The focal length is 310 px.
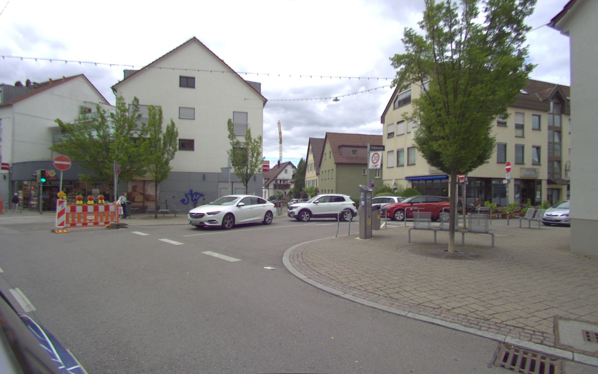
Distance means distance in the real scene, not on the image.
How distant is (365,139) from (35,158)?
4124cm

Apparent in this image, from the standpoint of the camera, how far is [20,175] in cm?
2954

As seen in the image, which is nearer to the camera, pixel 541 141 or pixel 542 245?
pixel 542 245

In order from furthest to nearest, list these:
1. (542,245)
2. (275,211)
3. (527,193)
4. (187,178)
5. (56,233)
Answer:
1. (527,193)
2. (187,178)
3. (275,211)
4. (56,233)
5. (542,245)

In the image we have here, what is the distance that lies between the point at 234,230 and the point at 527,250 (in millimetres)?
9860

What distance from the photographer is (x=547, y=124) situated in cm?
2919

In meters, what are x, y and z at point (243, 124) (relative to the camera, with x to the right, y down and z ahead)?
(-4.83, -5.61, 29.19)

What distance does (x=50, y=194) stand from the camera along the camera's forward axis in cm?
3631

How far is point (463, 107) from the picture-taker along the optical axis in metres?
7.28

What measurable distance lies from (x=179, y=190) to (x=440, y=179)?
22.7m

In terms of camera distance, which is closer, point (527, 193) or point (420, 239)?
point (420, 239)

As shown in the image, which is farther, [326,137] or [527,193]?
[326,137]

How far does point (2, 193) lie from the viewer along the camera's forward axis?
106 feet

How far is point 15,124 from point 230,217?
33069 mm

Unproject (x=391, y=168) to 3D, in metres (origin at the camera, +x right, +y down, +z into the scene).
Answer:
(10.44, -1.81, 33.58)

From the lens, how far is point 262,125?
29587 mm

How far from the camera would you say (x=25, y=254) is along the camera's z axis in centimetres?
769

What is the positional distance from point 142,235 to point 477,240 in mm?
11597

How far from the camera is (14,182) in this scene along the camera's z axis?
30928mm

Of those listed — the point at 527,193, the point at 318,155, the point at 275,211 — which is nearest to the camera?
the point at 275,211

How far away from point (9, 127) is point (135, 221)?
25.8 m

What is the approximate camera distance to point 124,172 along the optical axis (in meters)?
21.6

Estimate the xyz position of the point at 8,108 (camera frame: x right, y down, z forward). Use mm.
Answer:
(-29662, -7812, 32258)
